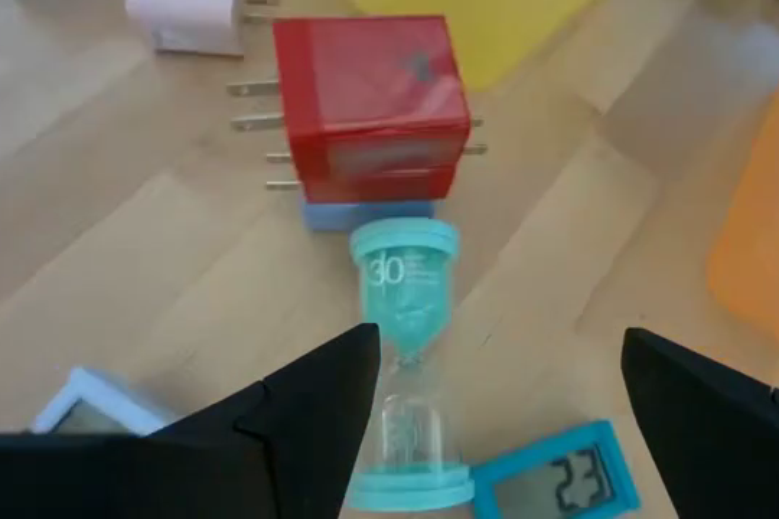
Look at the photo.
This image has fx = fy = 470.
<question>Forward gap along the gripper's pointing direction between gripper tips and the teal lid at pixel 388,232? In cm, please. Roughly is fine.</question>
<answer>6 centimeters</answer>
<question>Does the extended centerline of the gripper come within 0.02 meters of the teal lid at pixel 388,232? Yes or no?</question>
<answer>no</answer>
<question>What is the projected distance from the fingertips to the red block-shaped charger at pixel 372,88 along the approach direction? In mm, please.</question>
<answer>55 millimeters</answer>
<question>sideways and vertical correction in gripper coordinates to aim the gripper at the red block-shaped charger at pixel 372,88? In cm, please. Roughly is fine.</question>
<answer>left: 4 centimeters; up: 6 centimeters</answer>
